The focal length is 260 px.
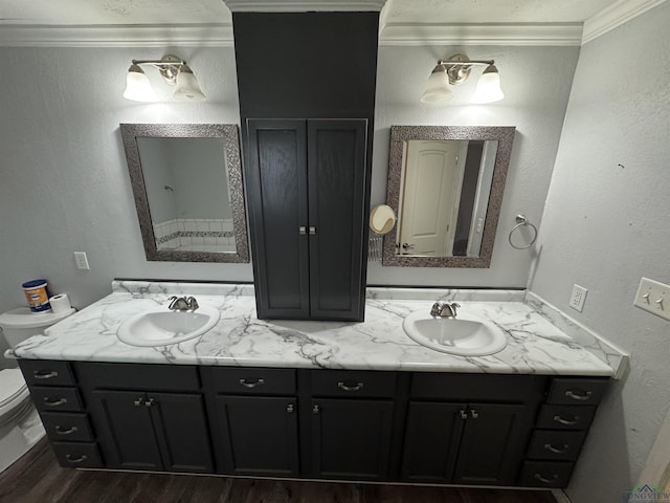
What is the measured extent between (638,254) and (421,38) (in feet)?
4.34

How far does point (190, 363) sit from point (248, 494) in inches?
32.7

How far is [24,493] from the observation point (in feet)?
4.49

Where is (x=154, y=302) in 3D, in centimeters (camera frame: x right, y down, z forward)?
(-112, 32, 164)

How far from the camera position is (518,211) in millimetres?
1521

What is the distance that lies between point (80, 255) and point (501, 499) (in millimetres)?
2784

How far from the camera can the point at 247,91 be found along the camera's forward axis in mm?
1114

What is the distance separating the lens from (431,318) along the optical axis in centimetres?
147

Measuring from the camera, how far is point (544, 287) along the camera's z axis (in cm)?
150

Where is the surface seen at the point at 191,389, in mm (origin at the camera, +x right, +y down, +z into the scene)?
(-663, 634, 1218)

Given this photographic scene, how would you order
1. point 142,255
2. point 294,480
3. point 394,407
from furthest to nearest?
1. point 142,255
2. point 294,480
3. point 394,407

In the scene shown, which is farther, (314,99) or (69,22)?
(69,22)

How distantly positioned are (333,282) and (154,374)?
91 cm

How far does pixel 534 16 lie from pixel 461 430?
6.30 feet

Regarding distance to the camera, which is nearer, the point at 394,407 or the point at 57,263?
the point at 394,407

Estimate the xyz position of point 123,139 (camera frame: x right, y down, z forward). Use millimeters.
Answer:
(-1187, -624, 1480)

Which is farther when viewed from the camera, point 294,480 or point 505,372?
point 294,480

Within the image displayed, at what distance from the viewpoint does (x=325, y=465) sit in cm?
133

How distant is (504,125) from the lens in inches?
55.3

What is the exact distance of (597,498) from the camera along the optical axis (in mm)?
1155

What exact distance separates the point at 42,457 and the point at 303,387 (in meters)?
1.69

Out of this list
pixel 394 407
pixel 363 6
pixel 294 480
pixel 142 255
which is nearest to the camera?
pixel 363 6

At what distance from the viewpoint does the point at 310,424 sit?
4.14 ft
